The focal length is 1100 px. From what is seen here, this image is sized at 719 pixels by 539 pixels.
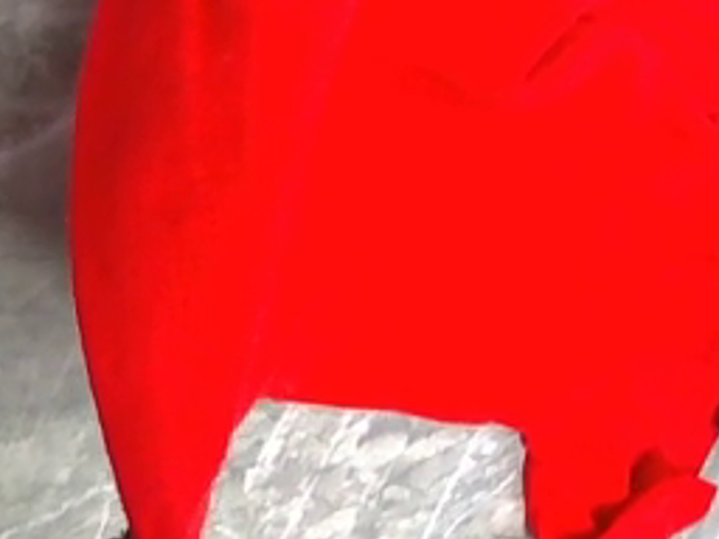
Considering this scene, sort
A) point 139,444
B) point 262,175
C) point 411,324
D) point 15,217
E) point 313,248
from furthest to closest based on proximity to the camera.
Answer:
1. point 411,324
2. point 313,248
3. point 15,217
4. point 262,175
5. point 139,444

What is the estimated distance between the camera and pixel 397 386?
0.381 meters

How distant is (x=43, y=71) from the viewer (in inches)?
10.46

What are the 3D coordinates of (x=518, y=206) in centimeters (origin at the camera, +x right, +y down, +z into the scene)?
(5.3, -2.0, 39.2)

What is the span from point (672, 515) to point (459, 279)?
0.230 m

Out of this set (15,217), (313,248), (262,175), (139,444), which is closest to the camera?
(139,444)

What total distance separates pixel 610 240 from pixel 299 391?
15.8 centimetres

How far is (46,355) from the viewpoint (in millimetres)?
282

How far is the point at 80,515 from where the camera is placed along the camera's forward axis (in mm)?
302

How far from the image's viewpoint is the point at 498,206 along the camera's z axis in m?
0.385

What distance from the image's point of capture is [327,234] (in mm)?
333

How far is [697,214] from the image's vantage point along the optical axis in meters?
0.503

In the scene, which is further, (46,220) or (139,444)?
(46,220)

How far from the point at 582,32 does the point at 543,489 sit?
196mm

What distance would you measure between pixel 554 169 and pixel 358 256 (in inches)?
3.58

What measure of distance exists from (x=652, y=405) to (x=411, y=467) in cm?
17.0

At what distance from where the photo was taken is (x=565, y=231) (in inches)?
16.53

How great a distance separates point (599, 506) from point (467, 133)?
0.709 feet

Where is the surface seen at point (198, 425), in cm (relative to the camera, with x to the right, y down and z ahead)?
(-2.3, 2.2, 15.5)

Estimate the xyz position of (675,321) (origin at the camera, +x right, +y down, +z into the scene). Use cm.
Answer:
(14.2, 2.5, 52.4)

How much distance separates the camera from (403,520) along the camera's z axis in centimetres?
41.6
